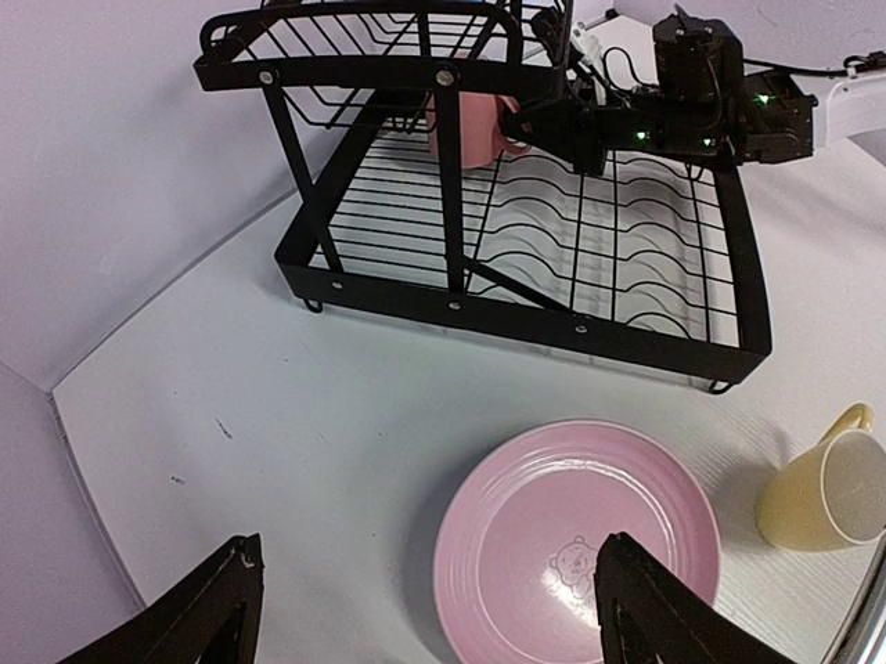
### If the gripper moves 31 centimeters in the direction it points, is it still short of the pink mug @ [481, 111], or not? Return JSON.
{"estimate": true}

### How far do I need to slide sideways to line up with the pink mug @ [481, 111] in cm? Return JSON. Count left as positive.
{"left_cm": -4.9}

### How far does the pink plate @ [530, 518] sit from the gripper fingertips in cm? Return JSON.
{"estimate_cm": 23.0}

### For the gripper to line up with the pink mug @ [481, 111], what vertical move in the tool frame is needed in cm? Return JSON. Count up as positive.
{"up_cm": 9.4}

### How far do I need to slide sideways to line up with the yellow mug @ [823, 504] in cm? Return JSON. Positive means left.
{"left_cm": -24.7}

